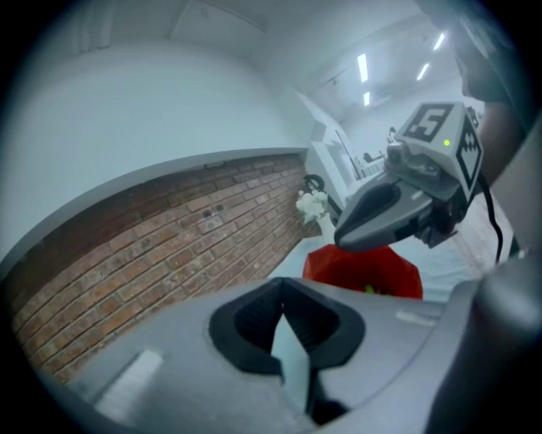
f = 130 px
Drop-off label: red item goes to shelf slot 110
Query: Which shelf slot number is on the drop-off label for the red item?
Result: Slot 110
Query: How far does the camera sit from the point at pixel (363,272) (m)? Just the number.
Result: 0.196
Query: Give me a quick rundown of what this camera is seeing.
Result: A fisheye view over a grey gripper with dark fingertips, with a second grey gripper carrying black-and-white square markers at the right. Behind them are a red object, something white and bumpy, and a brick wall below a plain pale wall. Bright strip lights show on the ceiling at the upper right.
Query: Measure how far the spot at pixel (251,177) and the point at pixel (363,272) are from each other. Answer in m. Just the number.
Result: 0.762
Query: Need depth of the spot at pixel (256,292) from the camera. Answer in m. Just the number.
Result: 0.080
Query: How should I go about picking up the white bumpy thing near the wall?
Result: Gently, with a light grip.
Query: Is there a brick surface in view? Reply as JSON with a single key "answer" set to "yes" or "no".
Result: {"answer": "yes"}
